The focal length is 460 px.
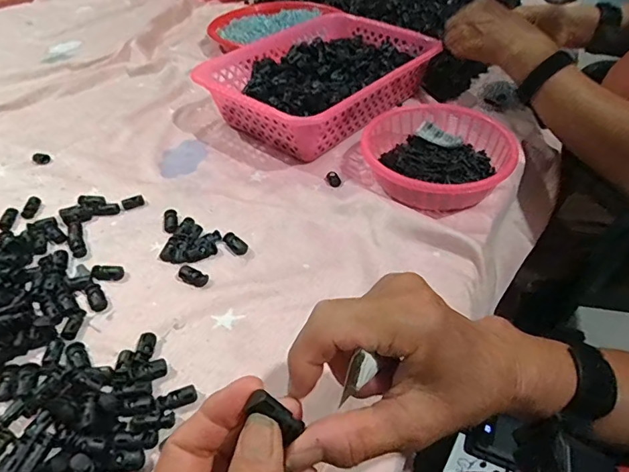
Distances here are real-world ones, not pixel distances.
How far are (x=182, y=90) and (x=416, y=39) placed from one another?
0.35 m

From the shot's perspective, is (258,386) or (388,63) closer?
(258,386)

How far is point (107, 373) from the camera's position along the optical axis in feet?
1.20

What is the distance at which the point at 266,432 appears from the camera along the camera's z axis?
0.640 feet

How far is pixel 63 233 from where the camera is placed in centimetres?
49.1

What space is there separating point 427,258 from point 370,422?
0.858 feet

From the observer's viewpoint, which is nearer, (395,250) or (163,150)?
(395,250)

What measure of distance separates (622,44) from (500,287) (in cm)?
48.7

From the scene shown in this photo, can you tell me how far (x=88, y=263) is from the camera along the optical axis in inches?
18.29

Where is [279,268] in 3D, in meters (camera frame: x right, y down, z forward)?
(-0.033, 0.031, 0.445)

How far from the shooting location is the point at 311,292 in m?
0.42

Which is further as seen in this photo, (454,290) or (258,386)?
(454,290)

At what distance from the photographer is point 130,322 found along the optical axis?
1.343 ft

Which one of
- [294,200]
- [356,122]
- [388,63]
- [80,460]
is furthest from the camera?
[388,63]

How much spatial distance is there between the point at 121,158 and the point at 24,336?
0.859 ft

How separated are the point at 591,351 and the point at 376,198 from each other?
259 mm

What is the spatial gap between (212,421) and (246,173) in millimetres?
384

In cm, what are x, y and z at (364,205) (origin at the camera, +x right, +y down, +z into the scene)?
(5.4, -3.2, 48.4)

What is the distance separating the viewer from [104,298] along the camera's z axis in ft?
1.40

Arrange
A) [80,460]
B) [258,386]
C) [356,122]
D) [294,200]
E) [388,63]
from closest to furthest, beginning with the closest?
1. [258,386]
2. [80,460]
3. [294,200]
4. [356,122]
5. [388,63]

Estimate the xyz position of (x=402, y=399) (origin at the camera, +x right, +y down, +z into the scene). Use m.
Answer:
(0.041, 0.076, 0.212)

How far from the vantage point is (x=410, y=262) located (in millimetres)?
443

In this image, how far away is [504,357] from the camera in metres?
0.24
